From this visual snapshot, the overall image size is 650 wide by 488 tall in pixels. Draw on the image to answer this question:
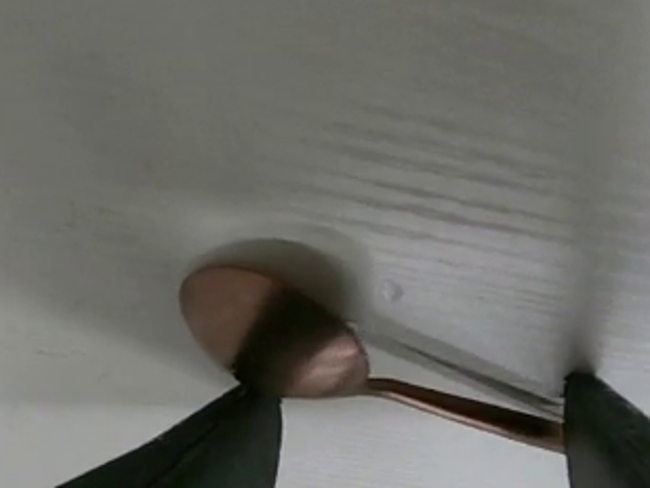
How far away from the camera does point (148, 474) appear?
0.098 m

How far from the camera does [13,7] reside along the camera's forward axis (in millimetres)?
90

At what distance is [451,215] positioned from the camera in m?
0.108

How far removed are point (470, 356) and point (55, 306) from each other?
0.216ft

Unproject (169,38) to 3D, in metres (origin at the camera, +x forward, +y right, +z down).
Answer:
(0.091, -0.016, -0.021)

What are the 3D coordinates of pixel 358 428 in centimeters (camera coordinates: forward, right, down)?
(15.9, 0.7, 3.6)

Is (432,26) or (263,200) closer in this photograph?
(432,26)

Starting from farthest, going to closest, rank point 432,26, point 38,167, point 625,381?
point 625,381, point 38,167, point 432,26

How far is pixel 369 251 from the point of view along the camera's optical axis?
4.56 inches

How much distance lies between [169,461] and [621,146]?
6.6cm

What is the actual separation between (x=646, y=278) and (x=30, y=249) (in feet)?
0.289

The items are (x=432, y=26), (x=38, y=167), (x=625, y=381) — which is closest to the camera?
(x=432, y=26)

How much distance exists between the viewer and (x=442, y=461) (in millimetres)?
168

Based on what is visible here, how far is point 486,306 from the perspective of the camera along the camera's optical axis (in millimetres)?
123

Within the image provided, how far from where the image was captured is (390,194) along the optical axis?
106mm

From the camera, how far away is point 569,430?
132mm

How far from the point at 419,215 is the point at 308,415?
2.46 inches

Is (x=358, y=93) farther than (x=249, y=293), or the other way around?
(x=249, y=293)

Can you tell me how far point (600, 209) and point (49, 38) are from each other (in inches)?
2.66

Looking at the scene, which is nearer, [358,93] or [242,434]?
[358,93]

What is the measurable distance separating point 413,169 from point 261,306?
1.44 inches

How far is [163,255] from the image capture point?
0.397 feet

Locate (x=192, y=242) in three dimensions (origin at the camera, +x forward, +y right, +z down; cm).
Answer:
(11.8, -1.8, 0.0)
